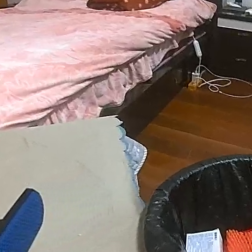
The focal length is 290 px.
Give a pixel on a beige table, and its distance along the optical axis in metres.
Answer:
(7,181), 0.453 metres

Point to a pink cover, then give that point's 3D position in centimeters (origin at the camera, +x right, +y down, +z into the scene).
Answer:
(44, 56), at (-28.6, -23.7, 94.3)

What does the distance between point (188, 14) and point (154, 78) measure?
23.41 inches

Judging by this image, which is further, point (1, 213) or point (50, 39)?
point (50, 39)

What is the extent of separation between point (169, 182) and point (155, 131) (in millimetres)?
1033

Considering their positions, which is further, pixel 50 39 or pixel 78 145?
pixel 50 39

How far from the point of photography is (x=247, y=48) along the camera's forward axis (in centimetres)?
175.5

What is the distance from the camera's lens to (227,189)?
450mm

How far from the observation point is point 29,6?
2.211 meters

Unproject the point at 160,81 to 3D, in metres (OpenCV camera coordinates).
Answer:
(0.182, -0.232, 1.467)

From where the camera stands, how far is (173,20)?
1.473 meters

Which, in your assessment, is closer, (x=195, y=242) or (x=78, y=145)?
(x=195, y=242)

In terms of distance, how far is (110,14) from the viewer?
1.540m

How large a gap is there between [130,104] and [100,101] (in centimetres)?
17.1

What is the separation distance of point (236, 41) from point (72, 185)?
1705mm

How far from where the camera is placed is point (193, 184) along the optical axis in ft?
1.409

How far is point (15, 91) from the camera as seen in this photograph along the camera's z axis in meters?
0.799

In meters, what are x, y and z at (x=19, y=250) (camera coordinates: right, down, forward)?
(-0.041, 0.047, 0.096)

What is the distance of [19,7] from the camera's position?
225.6 cm
